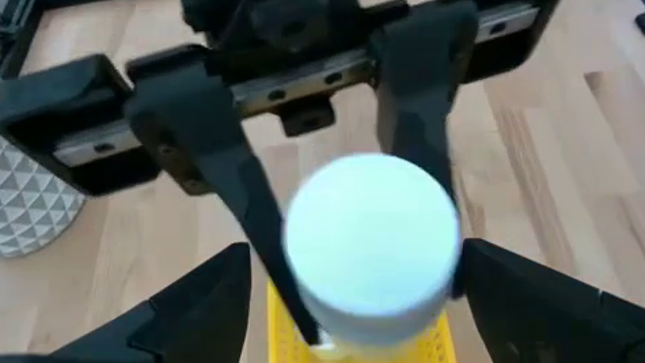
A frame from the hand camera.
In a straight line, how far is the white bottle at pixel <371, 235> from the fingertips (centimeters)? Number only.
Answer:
2
